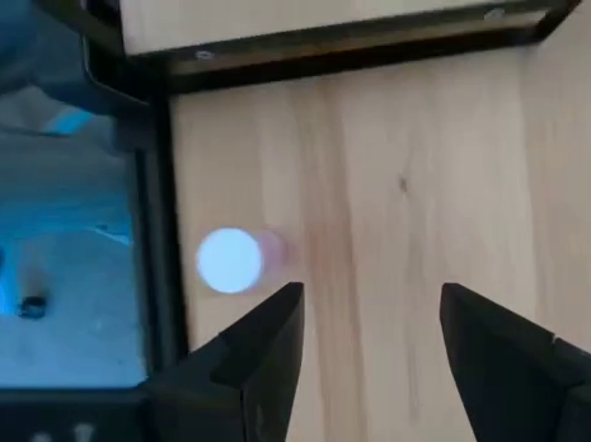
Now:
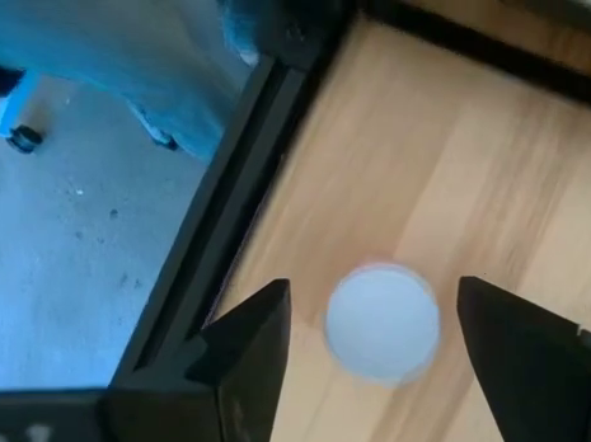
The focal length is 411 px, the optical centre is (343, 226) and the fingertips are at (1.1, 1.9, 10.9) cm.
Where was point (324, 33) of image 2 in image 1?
[153, 119]
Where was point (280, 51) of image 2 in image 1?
[135, 144]
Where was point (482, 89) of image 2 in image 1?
[261, 99]
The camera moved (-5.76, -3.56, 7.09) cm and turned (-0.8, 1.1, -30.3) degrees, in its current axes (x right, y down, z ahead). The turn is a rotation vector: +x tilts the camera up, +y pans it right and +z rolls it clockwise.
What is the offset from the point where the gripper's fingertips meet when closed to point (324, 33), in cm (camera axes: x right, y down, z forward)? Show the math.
Same point in image 1: (153, 119)
Lens distortion: small
Without the rotation = (153, 119) rotated by (0.8, -1.1, 30.3) degrees = (225, 28)
Disparity in x = 225 - 324 = -99 px
Pixels from centre = 225 - 343 = -118 px
Depth = (focal length · move right - pixels from centre · move ahead) / disparity = (411 · (-5.76) - (-118) · 7.09) / (-99) = (-2367.36 - (-836.62)) / (-99) = -1530.74 / (-99) = 15.5 cm
Right of the camera = (x - centre x) · depth / focal length = (324 - 343) · 15.5 / 411 = -0.7 cm
Down from the camera = (y - centre y) · depth / focal length = (33 - 226) · 15.5 / 411 = -7.3 cm
From the fingertips = (right, down, depth) - fingertips = (-0.7, -7.3, 15.5) - (1.1, 1.9, 10.9) = (-1.8, -9.2, 4.6) cm
Between the fingers? no
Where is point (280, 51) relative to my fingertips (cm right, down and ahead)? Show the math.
Same point in image 1: (135, 144)
Lens distortion: small
Without the rotation = (135, 144) rotated by (0.8, -1.1, 30.3) degrees = (197, 40)
Disparity in x = 197 - 280 = -83 px
Pixels from centre = 197 - 343 = -146 px
Depth = (focal length · move right - pixels from centre · move ahead) / disparity = (411 · (-5.76) - (-146) · 7.09) / (-83) = (-2367.36 - (-1035.14)) / (-83) = -1332.22 / (-83) = 16.1 cm
Right of the camera = (x - centre x) · depth / focal length = (280 - 343) · 16.1 / 411 = -2.5 cm
Down from the camera = (y - centre y) · depth / focal length = (51 - 226) · 16.1 / 411 = -6.9 cm
From the fingertips = (right, down, depth) - fingertips = (-2.5, -6.9, 16.1) - (1.1, 1.9, 10.9) = (-3.6, -8.8, 5.2) cm
Between the fingers? no
